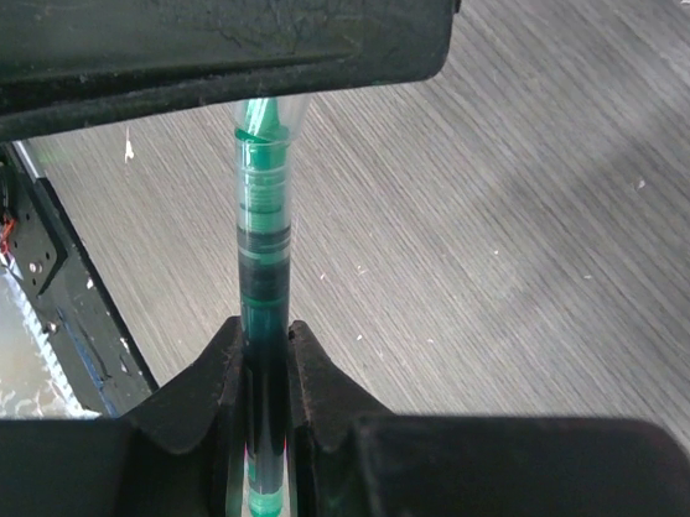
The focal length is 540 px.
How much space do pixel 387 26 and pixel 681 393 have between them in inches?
7.09

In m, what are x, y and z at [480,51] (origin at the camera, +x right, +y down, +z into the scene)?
(0.049, -0.077, 0.207)

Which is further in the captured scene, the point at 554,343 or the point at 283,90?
the point at 554,343

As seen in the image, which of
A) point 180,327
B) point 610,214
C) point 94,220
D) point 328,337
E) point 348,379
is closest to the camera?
point 348,379

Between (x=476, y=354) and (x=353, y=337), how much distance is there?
60 millimetres

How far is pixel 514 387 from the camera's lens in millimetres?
224

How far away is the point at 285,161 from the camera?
8.7 cm

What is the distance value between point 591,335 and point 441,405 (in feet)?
0.232

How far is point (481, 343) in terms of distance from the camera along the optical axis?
229 mm

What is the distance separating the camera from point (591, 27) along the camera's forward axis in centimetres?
18.7

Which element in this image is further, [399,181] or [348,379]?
[399,181]

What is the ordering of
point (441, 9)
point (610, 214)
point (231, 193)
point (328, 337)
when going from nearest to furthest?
point (441, 9), point (610, 214), point (328, 337), point (231, 193)

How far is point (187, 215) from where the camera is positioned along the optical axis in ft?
1.036

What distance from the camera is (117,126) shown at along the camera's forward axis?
0.339m

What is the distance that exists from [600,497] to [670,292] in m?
0.181

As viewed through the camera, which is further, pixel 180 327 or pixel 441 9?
pixel 180 327

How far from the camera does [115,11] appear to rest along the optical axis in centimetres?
6.1

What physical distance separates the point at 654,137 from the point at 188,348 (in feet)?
0.888

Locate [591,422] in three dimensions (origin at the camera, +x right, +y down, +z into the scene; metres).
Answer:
(0.016, 0.011, 0.036)

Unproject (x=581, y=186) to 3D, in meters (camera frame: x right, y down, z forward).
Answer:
(0.081, -0.025, 0.198)

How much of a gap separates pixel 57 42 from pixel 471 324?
19.6 centimetres

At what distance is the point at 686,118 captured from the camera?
0.587 feet

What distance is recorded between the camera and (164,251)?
0.335 metres
